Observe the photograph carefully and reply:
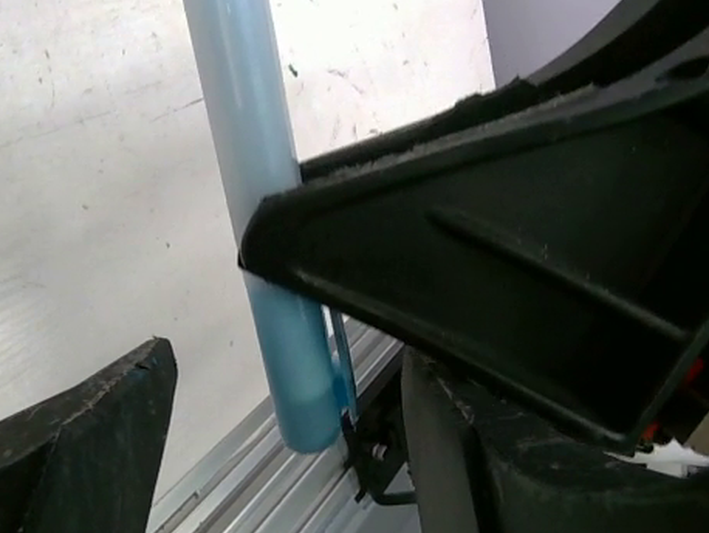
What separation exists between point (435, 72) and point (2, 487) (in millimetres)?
451

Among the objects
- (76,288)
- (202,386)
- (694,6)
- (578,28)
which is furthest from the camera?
(578,28)

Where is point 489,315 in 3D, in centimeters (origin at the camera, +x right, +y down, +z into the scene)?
(2.6, 0.9, 11.8)

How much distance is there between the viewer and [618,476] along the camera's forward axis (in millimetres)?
70

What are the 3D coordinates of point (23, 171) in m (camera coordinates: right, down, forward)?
(-0.122, -0.035, 0.216)

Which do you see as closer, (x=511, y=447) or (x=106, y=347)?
(x=511, y=447)

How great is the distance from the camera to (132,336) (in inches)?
10.09

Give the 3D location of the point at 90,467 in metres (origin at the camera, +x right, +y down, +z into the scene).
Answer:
(-0.042, 0.032, 0.092)

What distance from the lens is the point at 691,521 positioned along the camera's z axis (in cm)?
4.3

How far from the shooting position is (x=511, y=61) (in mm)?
600

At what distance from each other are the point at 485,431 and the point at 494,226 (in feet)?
0.127

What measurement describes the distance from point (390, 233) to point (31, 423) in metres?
0.067

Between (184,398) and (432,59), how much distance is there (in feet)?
1.037

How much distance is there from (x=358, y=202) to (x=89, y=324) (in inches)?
6.81

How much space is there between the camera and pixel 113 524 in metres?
0.103

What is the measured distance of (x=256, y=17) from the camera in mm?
107

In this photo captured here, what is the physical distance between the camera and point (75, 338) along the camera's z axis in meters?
0.234

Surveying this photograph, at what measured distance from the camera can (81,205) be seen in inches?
9.27

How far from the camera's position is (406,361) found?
0.458ft

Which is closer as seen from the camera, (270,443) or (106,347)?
(106,347)

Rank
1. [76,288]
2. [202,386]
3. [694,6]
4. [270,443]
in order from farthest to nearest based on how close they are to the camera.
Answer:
[270,443] > [202,386] > [76,288] > [694,6]

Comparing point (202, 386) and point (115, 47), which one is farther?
point (202, 386)

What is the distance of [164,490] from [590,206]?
9.30 inches
